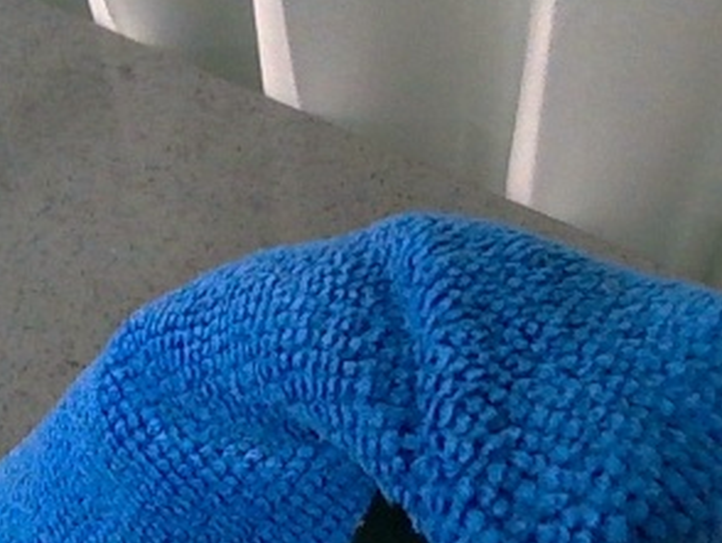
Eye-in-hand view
Looking at this photo, what's the depth of the towel at (421, 445)?
A. 2.0 inches B. 3.2 inches C. 0.8 inches D. 1.2 inches
Answer: B
The point at (77, 421) vs the point at (92, 47), which is nearer the lens?
A. the point at (77, 421) B. the point at (92, 47)
Answer: A
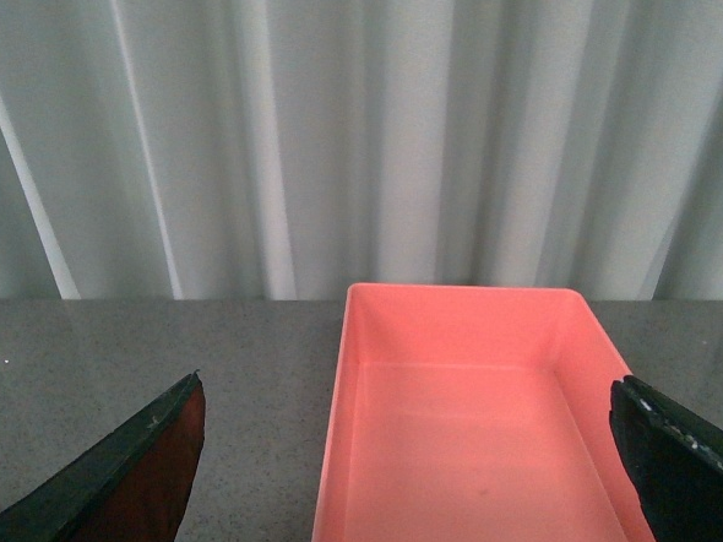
Looking at this photo, what's the depth of the bin at (457, 434)?
A. 6.6 inches B. 9.3 inches C. 13.0 inches D. 18.3 inches
Answer: D
The point at (559, 508) vs the point at (451, 166), which is nearer the lens?
A. the point at (451, 166) B. the point at (559, 508)
Answer: B
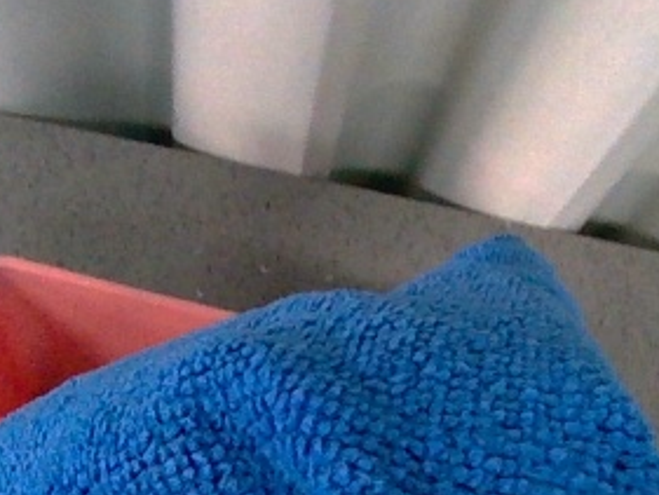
Looking at this photo, what's the depth of the bin at (1, 355)?
A. 9.0 inches B. 23.6 inches C. 14.6 inches
Answer: C
The point at (123, 409) vs the point at (209, 289), which is nearer the lens?
A. the point at (123, 409) B. the point at (209, 289)
Answer: A
